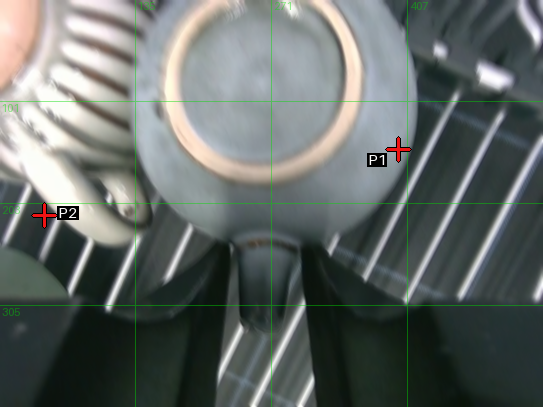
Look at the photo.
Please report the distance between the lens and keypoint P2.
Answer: Keypoint P2 sits about 230 mm away.
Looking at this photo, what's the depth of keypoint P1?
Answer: Approximately 107 mm.
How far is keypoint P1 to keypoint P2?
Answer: The distance is about 236 mm.
